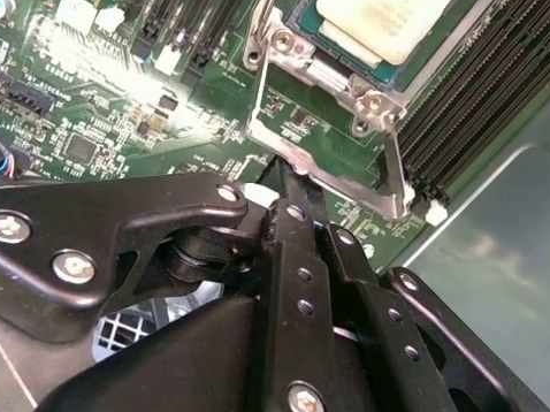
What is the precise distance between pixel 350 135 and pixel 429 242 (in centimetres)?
7.1

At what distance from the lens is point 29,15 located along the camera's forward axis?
16.9 centimetres

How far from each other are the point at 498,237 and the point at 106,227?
0.171m

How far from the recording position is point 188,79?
16.8 cm

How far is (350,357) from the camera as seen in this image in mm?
87

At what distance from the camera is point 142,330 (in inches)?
9.82

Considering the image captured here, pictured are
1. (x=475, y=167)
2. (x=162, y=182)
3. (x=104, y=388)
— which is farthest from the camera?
(x=475, y=167)

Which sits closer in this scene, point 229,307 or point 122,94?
point 229,307

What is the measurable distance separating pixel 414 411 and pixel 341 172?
151mm

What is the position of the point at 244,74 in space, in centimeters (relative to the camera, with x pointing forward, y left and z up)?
(18.7, 1.3, 5.4)

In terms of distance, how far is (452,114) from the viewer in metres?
0.200

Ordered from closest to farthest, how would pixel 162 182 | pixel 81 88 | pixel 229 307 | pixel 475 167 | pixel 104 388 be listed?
pixel 104 388 → pixel 229 307 → pixel 162 182 → pixel 81 88 → pixel 475 167

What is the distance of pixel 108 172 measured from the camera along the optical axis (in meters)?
0.206

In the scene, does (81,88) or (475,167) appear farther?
(475,167)

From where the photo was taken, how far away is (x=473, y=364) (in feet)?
0.327

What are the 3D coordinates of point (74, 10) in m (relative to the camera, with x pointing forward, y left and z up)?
(0.169, 0.076, 0.074)

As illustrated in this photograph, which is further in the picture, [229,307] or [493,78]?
[493,78]

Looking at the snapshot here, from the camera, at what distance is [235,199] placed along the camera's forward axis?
119 millimetres

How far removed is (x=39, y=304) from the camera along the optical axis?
0.206ft

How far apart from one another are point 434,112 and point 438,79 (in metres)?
0.013

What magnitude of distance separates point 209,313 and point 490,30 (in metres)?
0.169

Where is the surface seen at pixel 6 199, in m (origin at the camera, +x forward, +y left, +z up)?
(0.073, 0.044, 0.001)

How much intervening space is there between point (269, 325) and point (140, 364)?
0.84 inches
